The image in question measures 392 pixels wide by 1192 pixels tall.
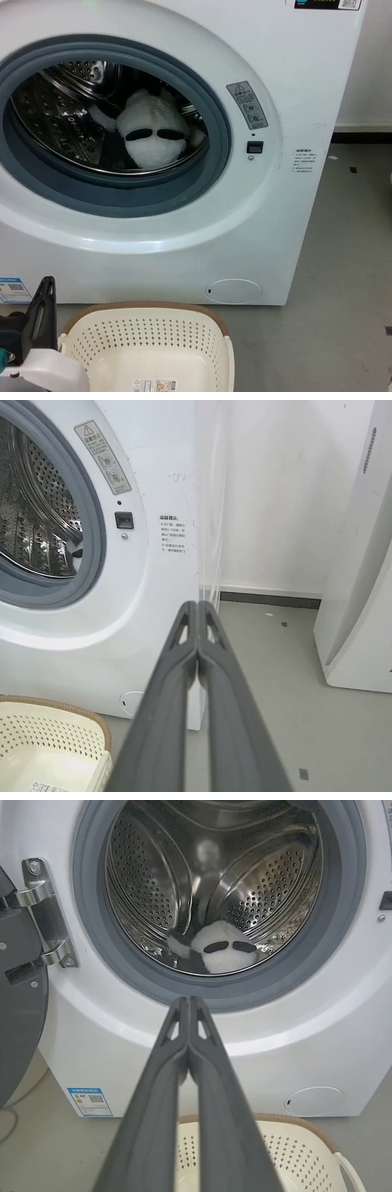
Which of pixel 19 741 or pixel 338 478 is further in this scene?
pixel 338 478

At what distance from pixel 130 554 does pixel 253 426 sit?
21.14 inches

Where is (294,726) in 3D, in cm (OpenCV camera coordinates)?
(22.3, 29.5, 60.6)

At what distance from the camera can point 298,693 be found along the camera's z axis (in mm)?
675

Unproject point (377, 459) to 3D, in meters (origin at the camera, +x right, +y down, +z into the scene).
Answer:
(0.317, -0.238, 0.460)

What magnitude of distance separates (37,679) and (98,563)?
1.168ft

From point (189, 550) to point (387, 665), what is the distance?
545 mm

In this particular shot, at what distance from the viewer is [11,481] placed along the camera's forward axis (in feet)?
2.005

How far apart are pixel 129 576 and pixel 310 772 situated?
20.40 inches

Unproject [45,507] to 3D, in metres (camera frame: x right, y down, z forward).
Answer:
(-0.395, -0.231, 0.685)

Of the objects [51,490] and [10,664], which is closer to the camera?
[10,664]

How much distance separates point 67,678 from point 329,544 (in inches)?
30.83

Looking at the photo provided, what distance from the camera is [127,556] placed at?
14.65 inches

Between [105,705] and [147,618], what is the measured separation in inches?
11.68

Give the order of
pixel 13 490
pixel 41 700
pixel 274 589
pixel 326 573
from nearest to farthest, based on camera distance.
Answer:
pixel 41 700
pixel 13 490
pixel 326 573
pixel 274 589

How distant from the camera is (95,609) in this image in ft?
1.451

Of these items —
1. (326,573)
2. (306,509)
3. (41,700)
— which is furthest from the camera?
(326,573)

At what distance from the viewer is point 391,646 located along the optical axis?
54.9cm

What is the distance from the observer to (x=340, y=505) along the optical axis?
2.412 ft

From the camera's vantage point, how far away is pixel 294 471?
71.3 centimetres

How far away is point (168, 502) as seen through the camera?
299 millimetres

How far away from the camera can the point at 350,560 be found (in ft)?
1.835

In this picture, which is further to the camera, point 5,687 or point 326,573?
point 326,573
